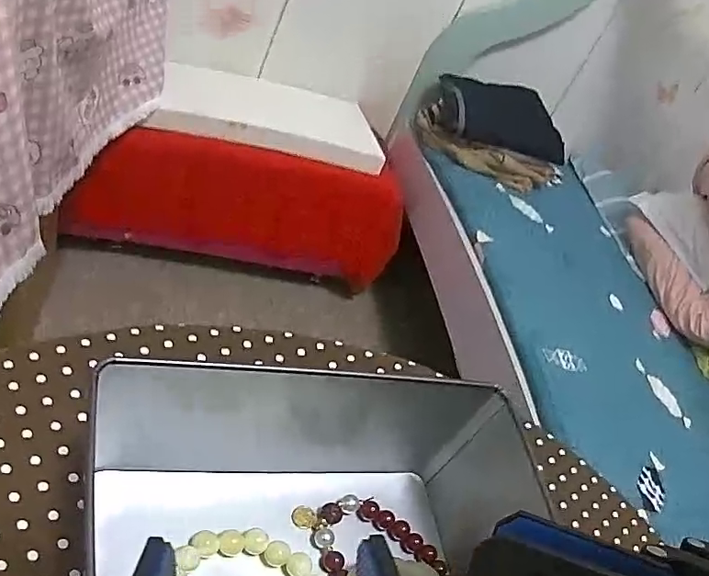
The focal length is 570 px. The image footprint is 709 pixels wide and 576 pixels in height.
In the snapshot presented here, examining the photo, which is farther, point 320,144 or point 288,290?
point 288,290

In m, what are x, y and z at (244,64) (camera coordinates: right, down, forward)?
(-0.253, -0.574, 1.346)

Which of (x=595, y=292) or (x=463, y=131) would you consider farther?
(x=463, y=131)

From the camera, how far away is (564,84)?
1.48 meters

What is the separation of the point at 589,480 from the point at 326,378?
0.20 metres

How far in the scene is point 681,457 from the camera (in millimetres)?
877

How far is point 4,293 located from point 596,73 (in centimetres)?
154.5

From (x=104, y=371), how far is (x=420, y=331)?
1.37m

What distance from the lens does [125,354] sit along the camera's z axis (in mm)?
228

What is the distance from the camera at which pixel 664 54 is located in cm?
141.5

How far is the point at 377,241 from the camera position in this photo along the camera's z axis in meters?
1.35

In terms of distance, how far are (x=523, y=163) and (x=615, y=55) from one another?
0.52 m

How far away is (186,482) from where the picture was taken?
195 mm

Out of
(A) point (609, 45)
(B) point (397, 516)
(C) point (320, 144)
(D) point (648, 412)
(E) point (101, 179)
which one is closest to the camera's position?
(B) point (397, 516)

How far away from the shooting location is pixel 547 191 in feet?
4.70

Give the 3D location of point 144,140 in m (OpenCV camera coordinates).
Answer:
(-0.406, -0.313, 1.068)

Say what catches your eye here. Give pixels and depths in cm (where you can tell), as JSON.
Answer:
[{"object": "dark red bead bracelet", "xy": [393, 525]}, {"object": "silver tin", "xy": [120, 437], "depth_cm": 16.9}, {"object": "red bench", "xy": [240, 198], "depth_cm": 120.7}, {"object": "pale green bead bracelet", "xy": [240, 543]}, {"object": "blue mattress", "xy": [635, 345], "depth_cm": 106.5}]

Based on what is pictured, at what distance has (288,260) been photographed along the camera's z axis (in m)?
1.35
